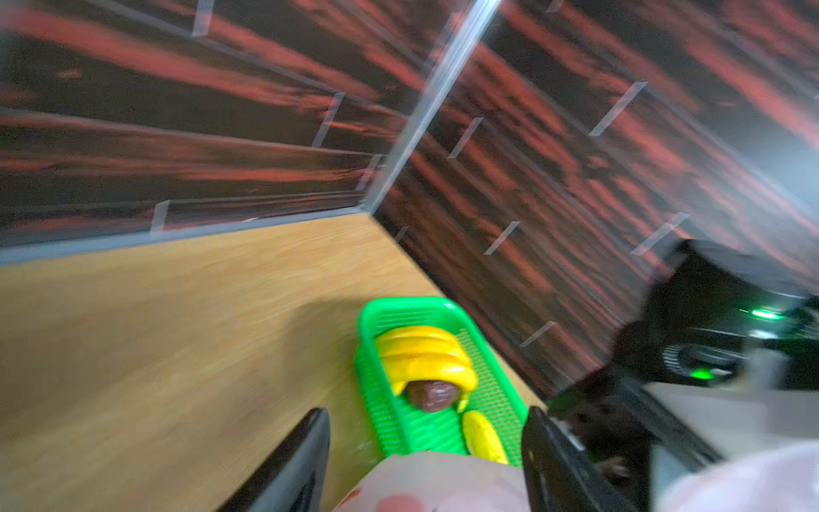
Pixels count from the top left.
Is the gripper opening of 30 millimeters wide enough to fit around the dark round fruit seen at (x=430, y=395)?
no
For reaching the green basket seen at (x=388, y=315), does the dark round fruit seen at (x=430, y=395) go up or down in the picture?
up
